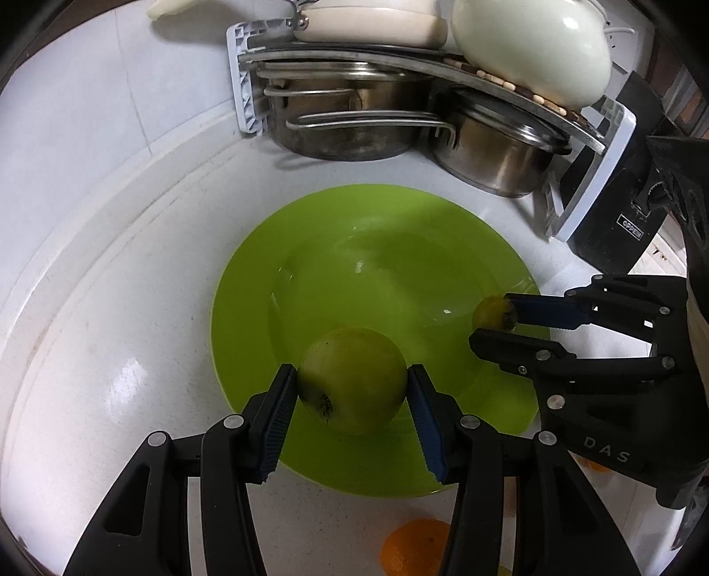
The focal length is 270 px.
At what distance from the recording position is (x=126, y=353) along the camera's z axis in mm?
147

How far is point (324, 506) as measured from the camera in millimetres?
113

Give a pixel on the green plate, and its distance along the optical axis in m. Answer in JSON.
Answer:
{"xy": [248, 288], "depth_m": 0.162}

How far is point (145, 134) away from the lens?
0.189 metres

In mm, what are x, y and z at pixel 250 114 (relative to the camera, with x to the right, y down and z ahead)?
(-129, -235, 270)

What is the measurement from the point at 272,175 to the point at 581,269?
343 millimetres

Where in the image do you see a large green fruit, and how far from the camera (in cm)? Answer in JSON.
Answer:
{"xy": [352, 381], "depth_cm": 9.5}

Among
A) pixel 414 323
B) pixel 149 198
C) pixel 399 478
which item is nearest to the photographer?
pixel 399 478

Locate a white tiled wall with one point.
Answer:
(89,111)

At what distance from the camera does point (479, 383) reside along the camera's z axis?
144 mm

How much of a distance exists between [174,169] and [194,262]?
0.494 feet

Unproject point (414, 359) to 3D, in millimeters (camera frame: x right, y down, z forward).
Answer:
(37, 34, 155)

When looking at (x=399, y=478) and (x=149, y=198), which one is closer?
(x=399, y=478)

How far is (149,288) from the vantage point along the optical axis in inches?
6.95

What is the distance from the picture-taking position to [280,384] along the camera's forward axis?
0.094 meters

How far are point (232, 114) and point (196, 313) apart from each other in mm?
271

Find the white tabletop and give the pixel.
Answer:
[111,355]

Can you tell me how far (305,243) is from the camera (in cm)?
19.1

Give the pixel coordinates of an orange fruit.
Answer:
(414, 547)

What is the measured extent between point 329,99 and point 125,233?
0.246m

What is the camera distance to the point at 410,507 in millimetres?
113

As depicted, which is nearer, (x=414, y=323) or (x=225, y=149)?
(x=414, y=323)

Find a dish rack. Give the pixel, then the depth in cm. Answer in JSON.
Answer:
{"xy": [248, 89], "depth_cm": 23.6}
